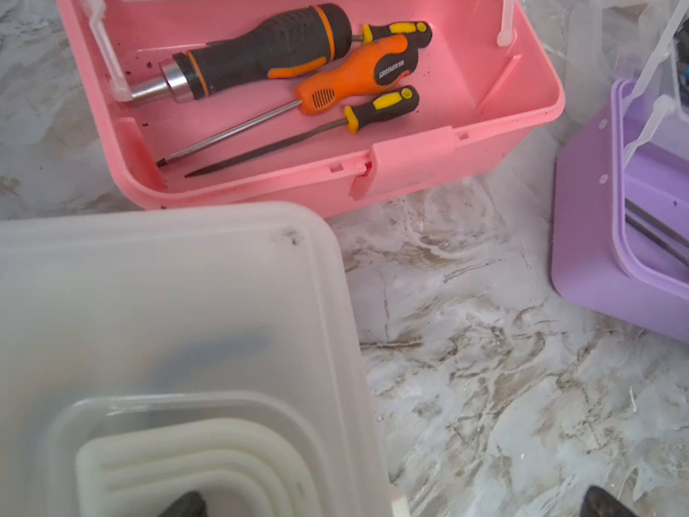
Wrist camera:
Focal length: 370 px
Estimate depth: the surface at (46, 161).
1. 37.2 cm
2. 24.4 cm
2.
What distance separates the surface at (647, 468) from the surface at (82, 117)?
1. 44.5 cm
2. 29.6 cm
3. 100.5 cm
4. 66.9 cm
1.
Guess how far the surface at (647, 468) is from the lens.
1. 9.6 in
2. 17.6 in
1.
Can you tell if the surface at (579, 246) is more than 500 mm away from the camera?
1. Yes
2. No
2.
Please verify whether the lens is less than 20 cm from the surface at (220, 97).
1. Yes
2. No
2.
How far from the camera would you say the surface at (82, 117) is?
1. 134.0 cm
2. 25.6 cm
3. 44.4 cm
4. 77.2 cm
2.
